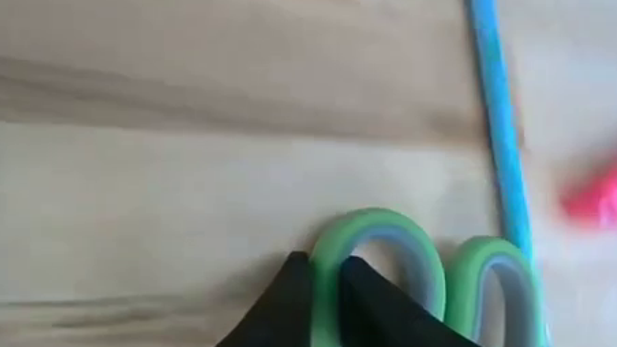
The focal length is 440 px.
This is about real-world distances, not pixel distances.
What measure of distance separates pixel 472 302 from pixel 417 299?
0.67 inches

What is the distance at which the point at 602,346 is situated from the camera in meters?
0.143

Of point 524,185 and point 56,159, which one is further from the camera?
point 524,185

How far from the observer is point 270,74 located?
0.333ft

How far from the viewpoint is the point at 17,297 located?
0.072m

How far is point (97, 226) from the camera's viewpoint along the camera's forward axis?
0.081m

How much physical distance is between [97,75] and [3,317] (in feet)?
0.155

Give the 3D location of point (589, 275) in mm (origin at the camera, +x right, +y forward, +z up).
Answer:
(89, 145, -33)

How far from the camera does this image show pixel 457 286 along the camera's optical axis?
11.6 centimetres

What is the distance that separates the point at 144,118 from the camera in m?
0.087

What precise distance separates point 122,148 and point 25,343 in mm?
39

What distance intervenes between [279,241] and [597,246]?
11.3 centimetres

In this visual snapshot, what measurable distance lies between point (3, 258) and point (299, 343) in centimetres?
5.3

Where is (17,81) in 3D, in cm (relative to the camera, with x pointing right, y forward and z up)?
(-5.3, 7.8, 1.7)

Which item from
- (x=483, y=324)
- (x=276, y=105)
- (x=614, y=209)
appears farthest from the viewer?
(x=614, y=209)

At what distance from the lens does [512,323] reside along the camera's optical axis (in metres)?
0.123

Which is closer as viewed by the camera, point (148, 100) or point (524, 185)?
point (148, 100)

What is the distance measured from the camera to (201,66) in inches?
3.70

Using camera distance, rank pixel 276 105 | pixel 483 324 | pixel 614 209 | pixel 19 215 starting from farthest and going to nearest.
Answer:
1. pixel 614 209
2. pixel 483 324
3. pixel 276 105
4. pixel 19 215

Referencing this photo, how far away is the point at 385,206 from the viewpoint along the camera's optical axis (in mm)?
111

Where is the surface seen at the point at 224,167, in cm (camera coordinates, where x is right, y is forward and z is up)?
(-1.8, 9.4, 0.1)

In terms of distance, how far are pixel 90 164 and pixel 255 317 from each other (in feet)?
0.140

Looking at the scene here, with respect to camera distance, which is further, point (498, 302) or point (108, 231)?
point (498, 302)
